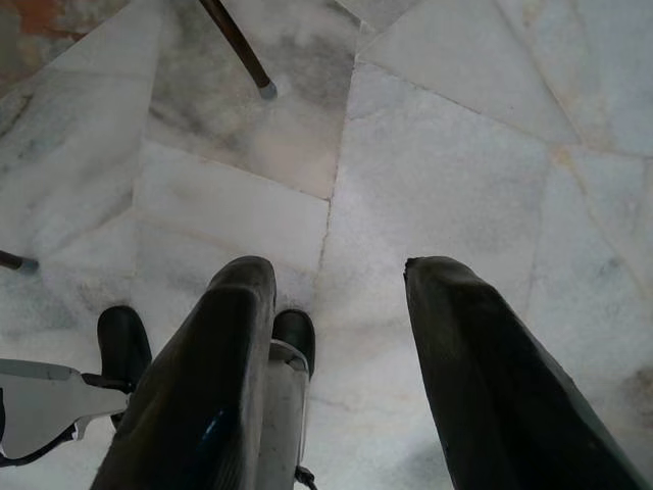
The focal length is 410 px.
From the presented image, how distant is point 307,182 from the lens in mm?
641

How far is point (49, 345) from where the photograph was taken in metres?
0.645

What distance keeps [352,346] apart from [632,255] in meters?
0.454

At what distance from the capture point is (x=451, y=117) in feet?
2.103

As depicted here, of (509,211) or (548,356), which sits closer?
(548,356)

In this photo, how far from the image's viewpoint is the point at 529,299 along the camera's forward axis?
633 millimetres

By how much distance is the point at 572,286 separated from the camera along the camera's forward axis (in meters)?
0.632

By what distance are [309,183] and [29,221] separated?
0.450 metres

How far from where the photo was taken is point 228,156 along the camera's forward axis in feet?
2.117

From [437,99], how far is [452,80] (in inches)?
1.55

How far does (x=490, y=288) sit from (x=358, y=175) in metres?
0.575

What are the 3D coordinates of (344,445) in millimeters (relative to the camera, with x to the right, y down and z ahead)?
(31, 318, 630)

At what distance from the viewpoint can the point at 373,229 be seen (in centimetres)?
63.7

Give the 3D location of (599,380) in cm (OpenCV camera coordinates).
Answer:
(42.5, 21.8, 62.9)

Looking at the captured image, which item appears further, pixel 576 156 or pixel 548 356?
pixel 576 156

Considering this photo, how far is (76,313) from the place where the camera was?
2.114 ft

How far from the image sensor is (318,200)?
64.0cm

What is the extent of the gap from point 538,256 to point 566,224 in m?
0.068

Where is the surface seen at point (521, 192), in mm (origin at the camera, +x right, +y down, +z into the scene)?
(308, -72, 637)

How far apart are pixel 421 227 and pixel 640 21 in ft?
1.536

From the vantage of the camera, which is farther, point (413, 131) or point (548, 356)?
point (413, 131)
